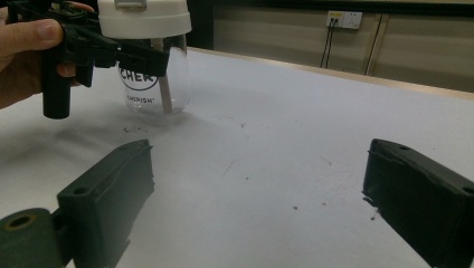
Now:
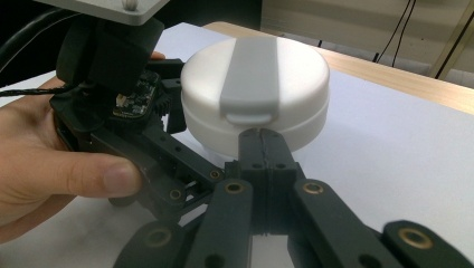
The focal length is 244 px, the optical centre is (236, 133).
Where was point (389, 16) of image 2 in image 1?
[315, 52]
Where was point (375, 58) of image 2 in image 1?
hidden
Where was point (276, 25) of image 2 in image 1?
hidden
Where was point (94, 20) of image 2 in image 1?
out of view
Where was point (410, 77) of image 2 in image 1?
[308, 68]
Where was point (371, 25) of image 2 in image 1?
[304, 60]
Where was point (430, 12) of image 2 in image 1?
[344, 50]
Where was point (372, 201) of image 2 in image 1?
[266, 109]
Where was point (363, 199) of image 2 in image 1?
[261, 109]
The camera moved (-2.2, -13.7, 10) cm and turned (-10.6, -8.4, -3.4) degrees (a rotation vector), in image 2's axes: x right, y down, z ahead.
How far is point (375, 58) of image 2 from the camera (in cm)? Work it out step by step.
Match in image 1: hidden, so can't triangulate
Depth by eye: about 173.4 cm
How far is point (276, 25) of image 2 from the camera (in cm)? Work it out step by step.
Match in image 1: hidden, so can't triangulate
Depth by eye: about 153.3 cm
